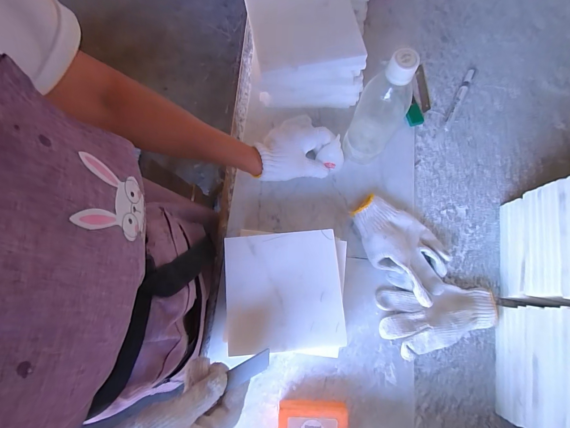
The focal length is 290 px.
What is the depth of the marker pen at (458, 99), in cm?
54.8
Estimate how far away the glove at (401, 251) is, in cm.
45.8
